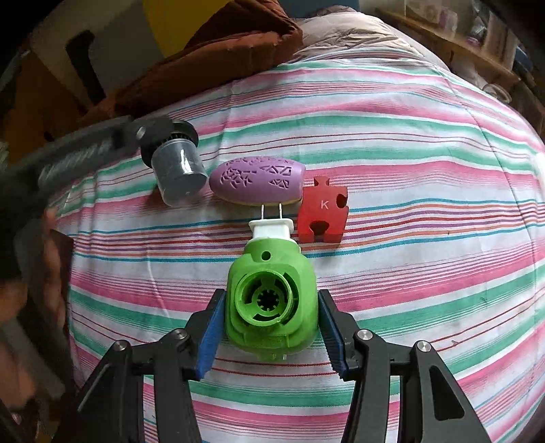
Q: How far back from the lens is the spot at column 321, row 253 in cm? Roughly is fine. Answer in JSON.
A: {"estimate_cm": 14}
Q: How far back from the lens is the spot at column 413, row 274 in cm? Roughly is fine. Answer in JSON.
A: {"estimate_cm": 12}
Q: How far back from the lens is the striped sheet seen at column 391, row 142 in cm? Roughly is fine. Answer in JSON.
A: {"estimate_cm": 15}
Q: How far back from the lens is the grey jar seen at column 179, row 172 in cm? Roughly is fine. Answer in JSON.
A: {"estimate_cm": 14}
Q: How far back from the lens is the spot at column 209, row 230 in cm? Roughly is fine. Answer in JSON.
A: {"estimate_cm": 16}
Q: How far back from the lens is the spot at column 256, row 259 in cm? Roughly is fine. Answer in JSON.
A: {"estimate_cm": 11}
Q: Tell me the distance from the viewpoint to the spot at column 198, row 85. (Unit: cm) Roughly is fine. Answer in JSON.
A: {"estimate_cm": 23}
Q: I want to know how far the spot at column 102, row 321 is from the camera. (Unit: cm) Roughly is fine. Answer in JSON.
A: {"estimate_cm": 15}
